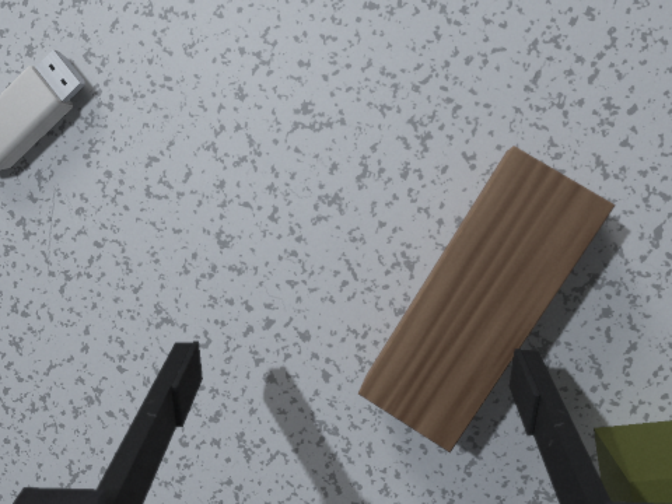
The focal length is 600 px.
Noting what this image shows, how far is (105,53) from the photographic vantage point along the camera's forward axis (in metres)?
0.197

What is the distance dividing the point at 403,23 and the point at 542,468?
14.3 centimetres

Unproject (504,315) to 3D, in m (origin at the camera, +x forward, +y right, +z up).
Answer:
(0.162, 0.046, -0.017)

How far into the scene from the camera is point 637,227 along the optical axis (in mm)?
172

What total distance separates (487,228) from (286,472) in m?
0.105

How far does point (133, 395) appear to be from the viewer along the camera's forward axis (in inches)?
8.11

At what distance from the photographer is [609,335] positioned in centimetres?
17.6

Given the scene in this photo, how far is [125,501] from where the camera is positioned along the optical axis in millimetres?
116

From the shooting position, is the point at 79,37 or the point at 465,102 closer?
the point at 465,102

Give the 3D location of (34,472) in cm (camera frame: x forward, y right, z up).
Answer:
(21.5, -10.7, -7.8)

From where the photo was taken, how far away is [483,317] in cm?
16.3

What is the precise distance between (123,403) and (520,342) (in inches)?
5.28

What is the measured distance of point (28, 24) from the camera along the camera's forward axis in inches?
7.92

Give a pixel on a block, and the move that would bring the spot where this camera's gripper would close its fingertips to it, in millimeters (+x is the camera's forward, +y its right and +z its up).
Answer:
(483, 297), offset (1, 35, 18)

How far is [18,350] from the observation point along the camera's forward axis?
212 mm

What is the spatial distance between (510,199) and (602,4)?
0.214ft

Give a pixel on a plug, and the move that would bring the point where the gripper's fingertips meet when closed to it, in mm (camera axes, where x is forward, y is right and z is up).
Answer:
(23,114), offset (33, -106, 75)
